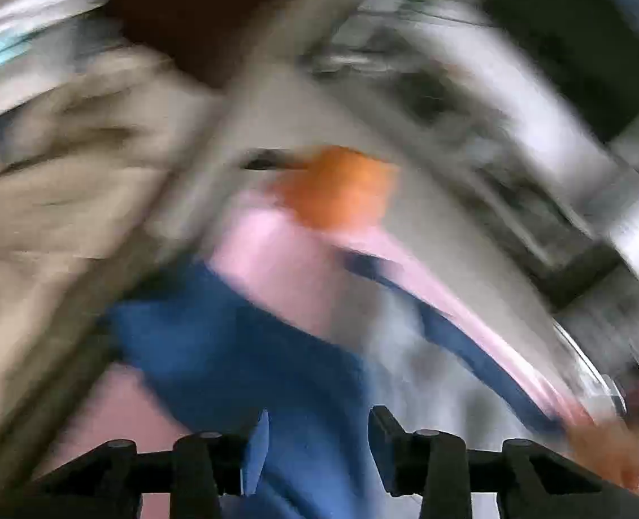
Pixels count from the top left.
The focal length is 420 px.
Give the depth of the spot at pixel (247, 262) relative to the camera. Around 35.9 cm.
What distance is the spot at pixel (303, 123) from the camera at? Around 165.8 cm.
I need to know: is the spot at pixel (16, 315) nearer the camera than the spot at pixel (604, 181) is? Yes.
Any idea how far the spot at pixel (247, 262) is from the spot at pixel (16, 315)? Around 20.8 cm.
Which one's nearer, the spot at pixel (425, 419) or the spot at pixel (151, 400)? The spot at pixel (151, 400).
Estimate the distance between the camera and the spot at pixel (590, 245). Around 208.0 cm.
